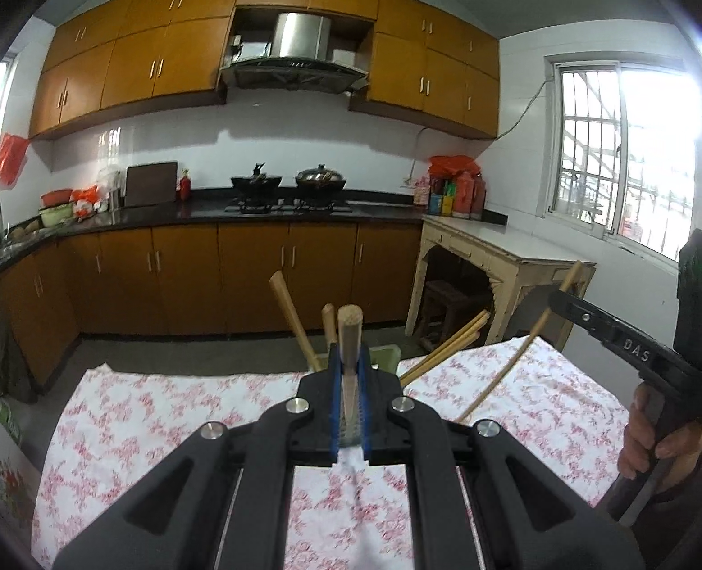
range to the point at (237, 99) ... 1.47 m
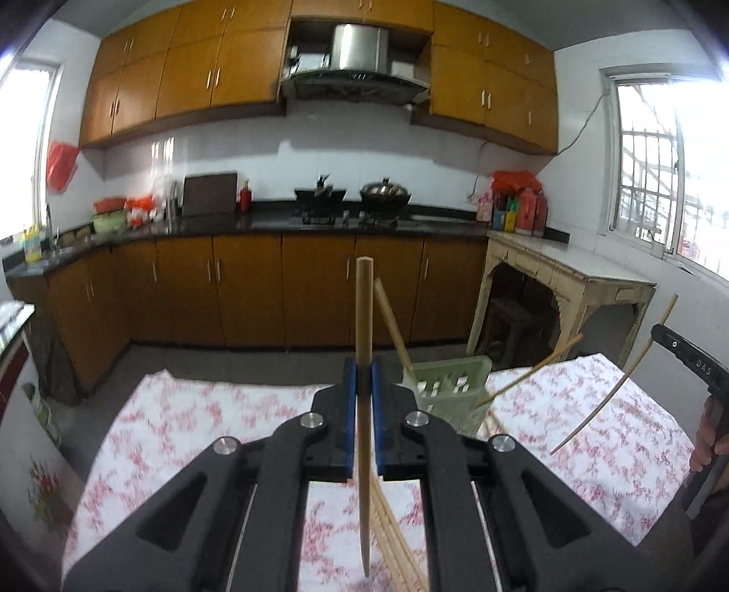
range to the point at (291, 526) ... 0.04 m
